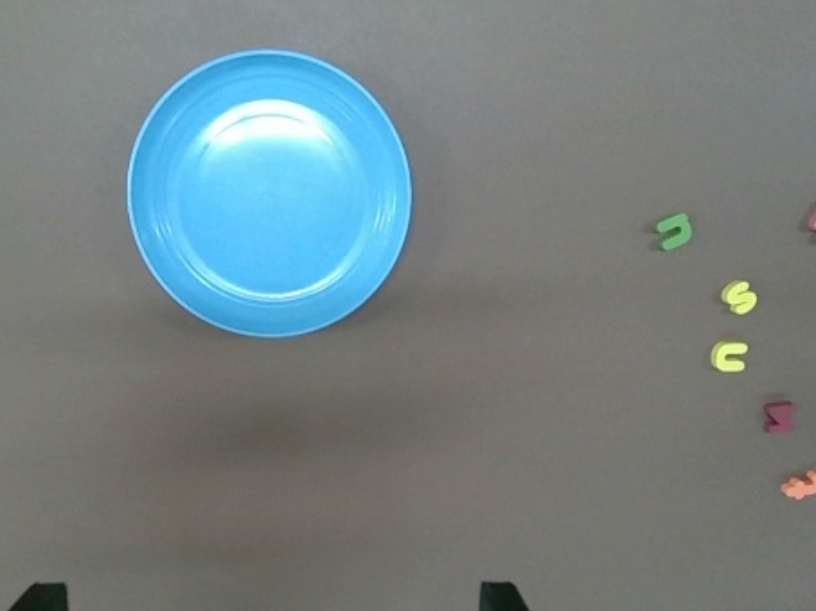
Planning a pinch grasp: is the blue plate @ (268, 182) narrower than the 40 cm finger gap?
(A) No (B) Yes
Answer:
B
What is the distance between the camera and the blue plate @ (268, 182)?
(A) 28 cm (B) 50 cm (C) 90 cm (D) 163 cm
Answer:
B
